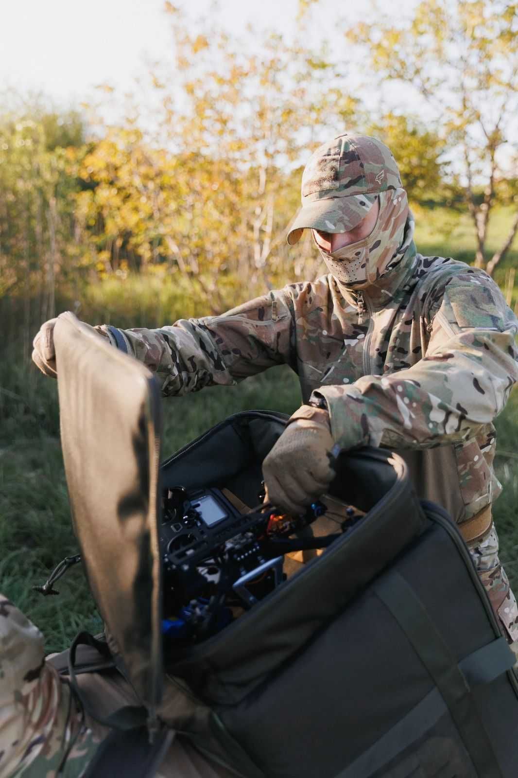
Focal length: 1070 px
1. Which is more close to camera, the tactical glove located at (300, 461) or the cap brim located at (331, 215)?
It looks like the tactical glove is nearer.
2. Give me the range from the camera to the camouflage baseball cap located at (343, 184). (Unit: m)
Its depth is about 2.24 metres.
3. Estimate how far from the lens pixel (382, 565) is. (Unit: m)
1.70 metres from the camera.
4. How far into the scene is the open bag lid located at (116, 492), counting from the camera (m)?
Depth: 1.57 metres.
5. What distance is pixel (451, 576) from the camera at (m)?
About 1.72 metres from the camera.
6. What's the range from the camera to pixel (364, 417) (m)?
The camera is 1.81 metres from pixel (364, 417).
